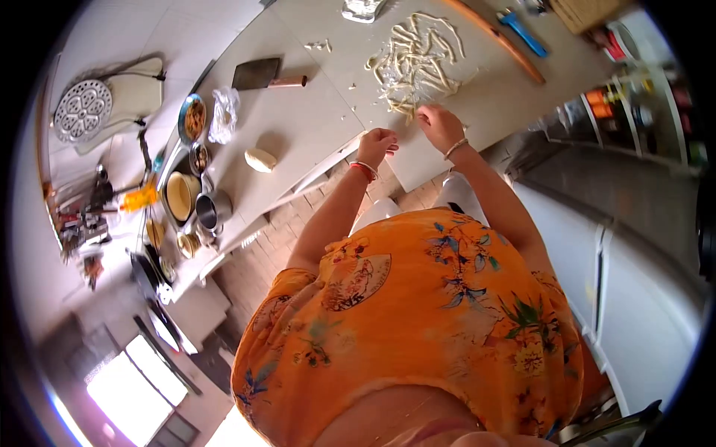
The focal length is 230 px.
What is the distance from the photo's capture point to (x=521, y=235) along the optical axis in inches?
11.99

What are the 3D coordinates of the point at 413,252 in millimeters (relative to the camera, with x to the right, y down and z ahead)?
(52, 30, 244)

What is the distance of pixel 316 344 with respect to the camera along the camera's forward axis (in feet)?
0.597

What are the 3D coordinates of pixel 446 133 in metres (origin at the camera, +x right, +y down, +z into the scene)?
(0.151, -0.169, 0.380)

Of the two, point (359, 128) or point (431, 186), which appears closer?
point (359, 128)

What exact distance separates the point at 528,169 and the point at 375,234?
100.4 cm

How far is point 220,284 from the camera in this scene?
2310 mm

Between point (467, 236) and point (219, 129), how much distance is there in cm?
73.7

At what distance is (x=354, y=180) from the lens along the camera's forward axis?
42.9 cm

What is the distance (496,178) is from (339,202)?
29.2cm

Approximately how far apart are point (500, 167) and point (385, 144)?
991 millimetres

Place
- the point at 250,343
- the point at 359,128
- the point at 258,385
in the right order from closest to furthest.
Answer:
the point at 258,385
the point at 250,343
the point at 359,128

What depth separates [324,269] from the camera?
269 millimetres

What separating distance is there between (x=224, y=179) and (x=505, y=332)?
0.878 metres

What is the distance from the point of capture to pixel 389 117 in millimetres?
508

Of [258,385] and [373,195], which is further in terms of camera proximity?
[373,195]

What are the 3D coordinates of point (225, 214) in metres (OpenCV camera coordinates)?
(-0.515, -0.040, 0.738)

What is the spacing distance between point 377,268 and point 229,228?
2.410 feet

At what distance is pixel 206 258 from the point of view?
0.876 meters

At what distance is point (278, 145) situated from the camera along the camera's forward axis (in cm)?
60.8

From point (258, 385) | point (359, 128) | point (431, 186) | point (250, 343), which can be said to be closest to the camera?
point (258, 385)

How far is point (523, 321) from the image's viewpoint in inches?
6.82
